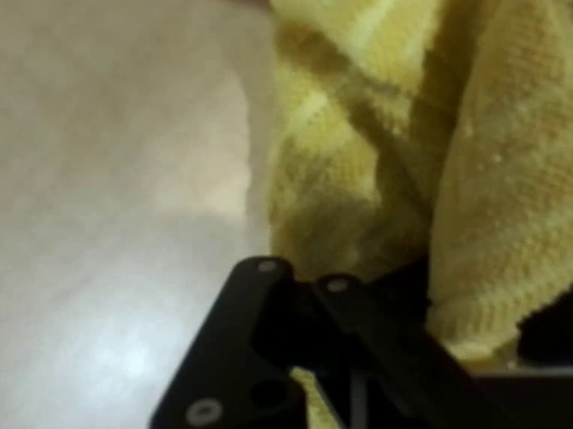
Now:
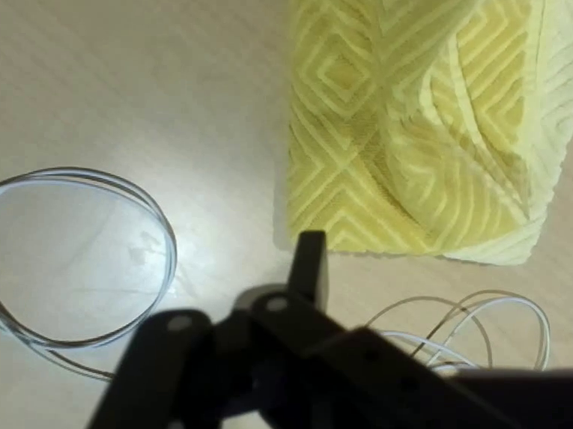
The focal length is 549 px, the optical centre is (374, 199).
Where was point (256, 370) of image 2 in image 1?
on the gripper
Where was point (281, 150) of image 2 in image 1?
out of view
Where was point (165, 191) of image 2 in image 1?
out of view
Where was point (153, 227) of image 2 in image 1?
out of view
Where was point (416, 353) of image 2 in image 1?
out of view
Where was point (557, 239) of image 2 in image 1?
out of view
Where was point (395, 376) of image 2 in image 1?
on the gripper
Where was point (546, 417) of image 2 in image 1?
on the gripper
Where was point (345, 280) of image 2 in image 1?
out of view
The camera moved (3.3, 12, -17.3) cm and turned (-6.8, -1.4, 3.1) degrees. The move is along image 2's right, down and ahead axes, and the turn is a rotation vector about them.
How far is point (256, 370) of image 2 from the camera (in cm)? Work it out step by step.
In image 1: it moves with the camera, so can't triangulate
Depth by eye ≈ 11.2 cm
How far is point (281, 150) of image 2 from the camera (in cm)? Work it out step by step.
In image 1: out of view, so can't triangulate
Depth by eye ≈ 36.6 cm
